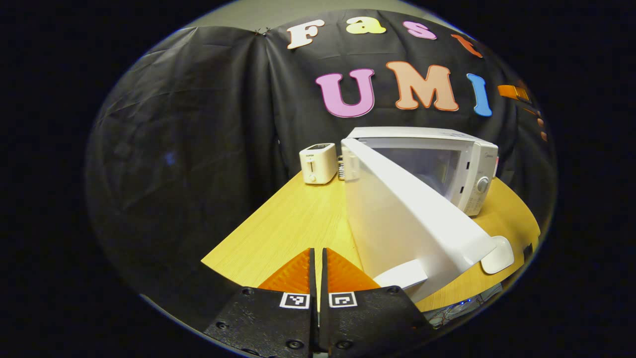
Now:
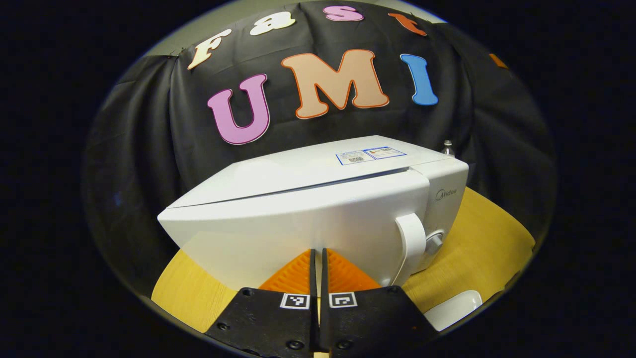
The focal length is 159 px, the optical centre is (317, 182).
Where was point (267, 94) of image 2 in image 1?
[373, 85]
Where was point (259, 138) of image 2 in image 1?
[362, 115]
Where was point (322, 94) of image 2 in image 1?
[415, 94]
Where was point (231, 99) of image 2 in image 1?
[341, 82]
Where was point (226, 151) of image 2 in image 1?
[327, 120]
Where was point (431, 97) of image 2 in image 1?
[487, 110]
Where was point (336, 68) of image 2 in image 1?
[424, 77]
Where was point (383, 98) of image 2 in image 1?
[455, 105]
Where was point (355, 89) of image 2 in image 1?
[437, 95]
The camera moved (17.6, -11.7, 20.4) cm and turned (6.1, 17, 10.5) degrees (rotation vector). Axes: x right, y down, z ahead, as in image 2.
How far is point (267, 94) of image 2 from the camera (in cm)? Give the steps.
In image 1: (373, 85)
Lens distortion: too large to triangulate
Estimated depth ≈ 50.0 cm
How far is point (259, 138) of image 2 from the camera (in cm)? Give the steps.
In image 1: (362, 115)
Lens distortion: too large to triangulate
Estimated depth ≈ 57.5 cm
